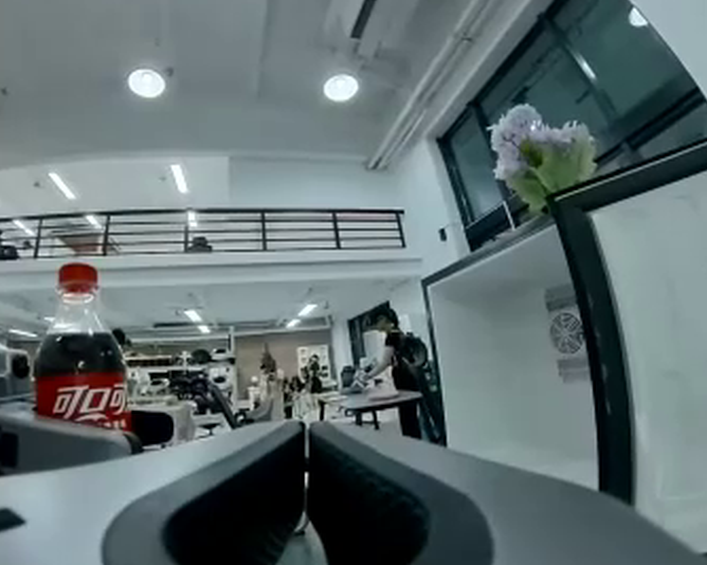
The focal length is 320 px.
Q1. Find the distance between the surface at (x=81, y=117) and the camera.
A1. 323.2 centimeters

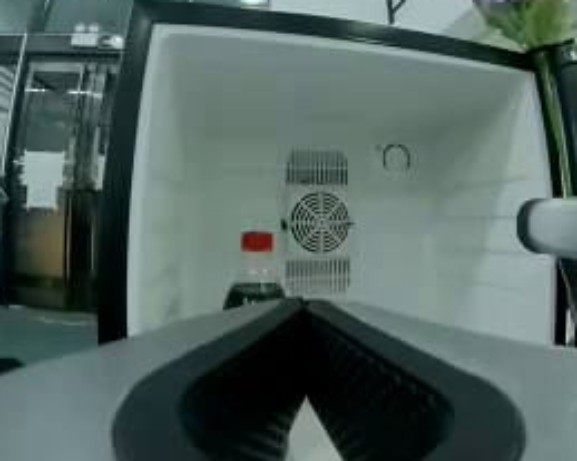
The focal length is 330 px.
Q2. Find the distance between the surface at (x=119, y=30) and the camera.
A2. 283.5 centimeters

